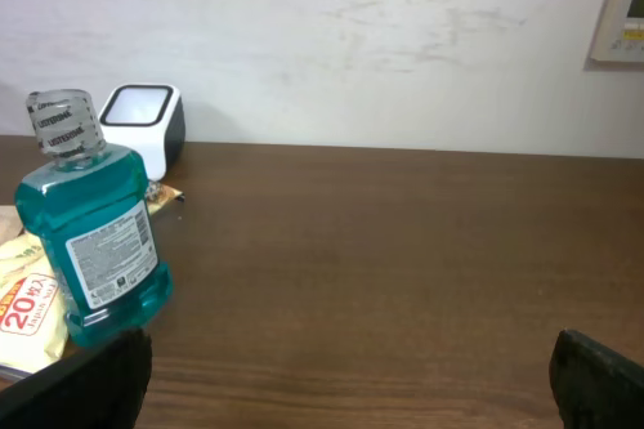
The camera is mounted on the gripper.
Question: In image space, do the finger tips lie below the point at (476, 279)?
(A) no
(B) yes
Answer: (B)

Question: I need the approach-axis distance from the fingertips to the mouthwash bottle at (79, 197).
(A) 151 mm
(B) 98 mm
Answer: (A)

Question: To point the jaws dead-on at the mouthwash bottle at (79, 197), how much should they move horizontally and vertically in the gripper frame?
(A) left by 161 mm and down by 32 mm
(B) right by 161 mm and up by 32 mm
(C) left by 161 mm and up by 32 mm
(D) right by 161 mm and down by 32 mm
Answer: (A)

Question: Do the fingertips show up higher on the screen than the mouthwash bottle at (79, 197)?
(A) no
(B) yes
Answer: (A)

